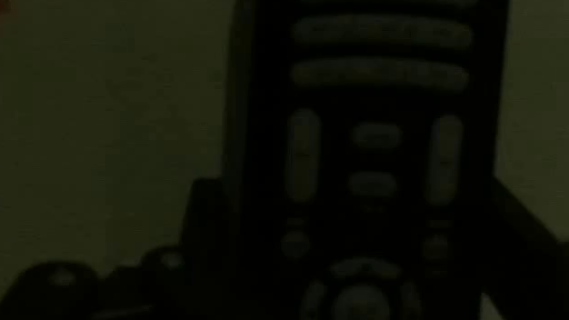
- the point at 221,135 → the black remote at 375,96 length: 4 cm
- closer to viewer the black remote at 375,96 vs the point at 221,135: The black remote at 375,96
- depth at the point at 220,123: 15 cm
- 3D distance between the point at 220,123 and the point at 238,30: 2 cm
- direct distance the point at 131,8–the point at 61,64: 2 cm
